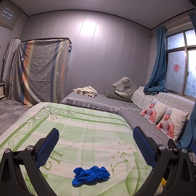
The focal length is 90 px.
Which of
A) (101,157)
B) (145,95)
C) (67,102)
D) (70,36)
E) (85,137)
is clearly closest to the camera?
(101,157)

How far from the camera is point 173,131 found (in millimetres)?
767

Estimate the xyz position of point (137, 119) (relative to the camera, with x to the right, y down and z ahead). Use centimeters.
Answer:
(54.1, 28.8, 116.5)

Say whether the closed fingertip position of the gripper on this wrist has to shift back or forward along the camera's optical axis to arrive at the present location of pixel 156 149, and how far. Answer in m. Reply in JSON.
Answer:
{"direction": "back", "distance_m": 0.064}

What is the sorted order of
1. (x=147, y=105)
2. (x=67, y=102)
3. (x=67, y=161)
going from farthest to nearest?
(x=147, y=105) → (x=67, y=102) → (x=67, y=161)

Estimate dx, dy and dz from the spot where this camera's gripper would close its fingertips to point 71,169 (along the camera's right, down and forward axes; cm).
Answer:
(-8.4, 19.5, 10.0)

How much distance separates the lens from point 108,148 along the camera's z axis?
0.381m

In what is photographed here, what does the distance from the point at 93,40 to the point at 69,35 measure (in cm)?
71.7

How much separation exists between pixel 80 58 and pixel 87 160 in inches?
94.80

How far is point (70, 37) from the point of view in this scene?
211.3 cm

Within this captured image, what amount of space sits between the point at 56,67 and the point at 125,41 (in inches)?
77.45

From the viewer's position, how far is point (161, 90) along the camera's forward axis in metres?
1.582

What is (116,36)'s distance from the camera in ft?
7.200

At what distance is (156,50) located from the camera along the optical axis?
2058 millimetres

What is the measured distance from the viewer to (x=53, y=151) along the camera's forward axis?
0.284m

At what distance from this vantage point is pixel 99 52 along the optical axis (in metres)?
2.273

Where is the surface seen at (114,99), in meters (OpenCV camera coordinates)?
(0.385, 0.032, 2.164)

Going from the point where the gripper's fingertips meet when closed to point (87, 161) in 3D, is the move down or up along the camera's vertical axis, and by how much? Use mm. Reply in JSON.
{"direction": "down", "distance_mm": 193}

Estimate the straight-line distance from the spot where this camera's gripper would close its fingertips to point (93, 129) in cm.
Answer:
41.1

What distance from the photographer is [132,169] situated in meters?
0.254

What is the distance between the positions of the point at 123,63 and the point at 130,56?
33.4 centimetres

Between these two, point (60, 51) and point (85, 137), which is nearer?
point (85, 137)

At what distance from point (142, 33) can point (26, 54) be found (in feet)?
11.205

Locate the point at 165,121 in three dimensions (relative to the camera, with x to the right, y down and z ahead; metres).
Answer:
(0.882, 0.289, 0.936)

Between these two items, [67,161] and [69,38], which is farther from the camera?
[69,38]

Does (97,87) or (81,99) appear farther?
(97,87)

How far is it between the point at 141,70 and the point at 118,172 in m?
2.745
